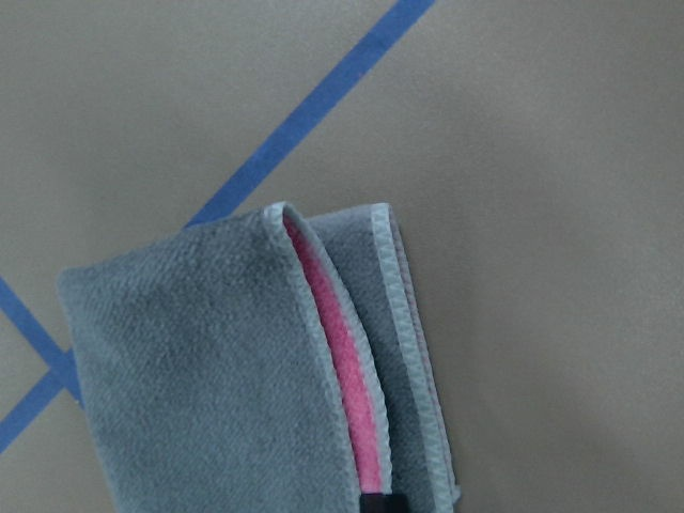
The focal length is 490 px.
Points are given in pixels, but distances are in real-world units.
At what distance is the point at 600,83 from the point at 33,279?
0.23 meters

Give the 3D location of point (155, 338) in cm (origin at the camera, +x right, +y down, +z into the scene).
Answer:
(-6.5, 2.9, 17.0)

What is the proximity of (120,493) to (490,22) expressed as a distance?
0.22 meters

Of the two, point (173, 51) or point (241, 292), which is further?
point (173, 51)

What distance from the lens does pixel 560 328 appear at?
17.0 cm

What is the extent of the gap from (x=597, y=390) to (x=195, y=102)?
0.596 feet

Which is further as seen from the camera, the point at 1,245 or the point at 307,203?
the point at 1,245

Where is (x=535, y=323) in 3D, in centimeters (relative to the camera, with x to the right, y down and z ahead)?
(6.7, 2.4, 17.2)

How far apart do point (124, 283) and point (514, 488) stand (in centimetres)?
15.5

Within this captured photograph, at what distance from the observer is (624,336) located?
0.17m

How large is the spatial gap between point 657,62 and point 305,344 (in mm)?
148

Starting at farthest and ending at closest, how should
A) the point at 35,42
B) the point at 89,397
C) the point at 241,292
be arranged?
the point at 35,42 → the point at 89,397 → the point at 241,292

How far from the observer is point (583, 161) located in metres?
0.17

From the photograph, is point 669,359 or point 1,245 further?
point 1,245

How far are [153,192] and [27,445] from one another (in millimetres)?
126

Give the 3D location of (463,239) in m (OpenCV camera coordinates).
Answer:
(0.043, -0.005, 0.175)

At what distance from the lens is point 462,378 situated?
0.18m

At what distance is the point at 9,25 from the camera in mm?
208

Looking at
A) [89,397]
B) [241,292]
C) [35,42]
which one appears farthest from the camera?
[35,42]

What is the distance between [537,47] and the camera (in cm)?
16.8

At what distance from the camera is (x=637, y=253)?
0.17 m

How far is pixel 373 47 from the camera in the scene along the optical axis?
178 mm

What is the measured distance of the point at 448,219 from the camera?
0.18 meters
